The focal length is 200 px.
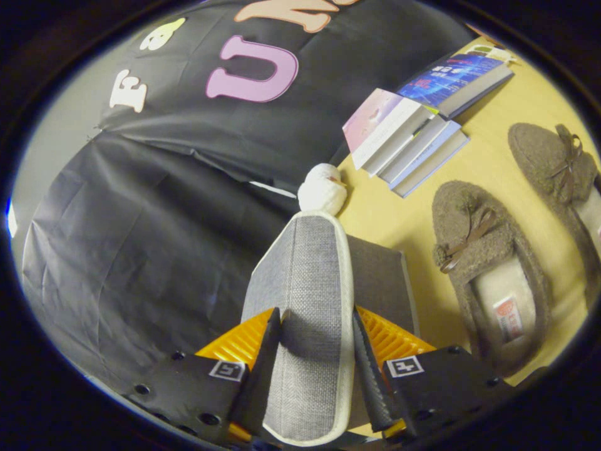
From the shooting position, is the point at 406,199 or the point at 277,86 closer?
the point at 406,199

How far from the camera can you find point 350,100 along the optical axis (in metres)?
0.582

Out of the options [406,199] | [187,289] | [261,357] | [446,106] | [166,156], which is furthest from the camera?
[166,156]

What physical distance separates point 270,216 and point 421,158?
669 millimetres

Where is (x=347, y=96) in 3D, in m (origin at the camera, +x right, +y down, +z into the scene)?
(0.149, -0.519, 0.571)

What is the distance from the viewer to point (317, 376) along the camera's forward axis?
0.090 meters

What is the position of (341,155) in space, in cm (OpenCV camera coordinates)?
(15.8, -32.3, 76.3)

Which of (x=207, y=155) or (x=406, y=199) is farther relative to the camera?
(x=207, y=155)

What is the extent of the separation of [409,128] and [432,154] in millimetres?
58

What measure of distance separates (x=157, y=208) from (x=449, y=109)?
2.836 ft

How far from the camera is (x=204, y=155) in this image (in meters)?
0.805

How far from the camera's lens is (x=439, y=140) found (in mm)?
234

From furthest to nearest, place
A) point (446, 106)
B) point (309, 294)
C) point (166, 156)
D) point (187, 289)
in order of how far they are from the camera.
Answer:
point (166, 156) → point (187, 289) → point (446, 106) → point (309, 294)

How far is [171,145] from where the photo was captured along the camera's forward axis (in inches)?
29.47

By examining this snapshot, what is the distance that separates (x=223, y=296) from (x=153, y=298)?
0.238 metres

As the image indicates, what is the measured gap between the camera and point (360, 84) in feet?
1.700

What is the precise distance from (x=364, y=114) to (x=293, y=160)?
18.68 inches

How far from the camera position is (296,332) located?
117mm

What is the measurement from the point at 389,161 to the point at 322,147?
530 millimetres

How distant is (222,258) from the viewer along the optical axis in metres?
0.647

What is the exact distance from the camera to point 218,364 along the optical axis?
0.198 feet

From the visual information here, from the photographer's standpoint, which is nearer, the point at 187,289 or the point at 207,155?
the point at 187,289

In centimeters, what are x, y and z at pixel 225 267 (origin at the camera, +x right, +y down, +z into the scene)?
(-24.9, 15.7, 63.5)
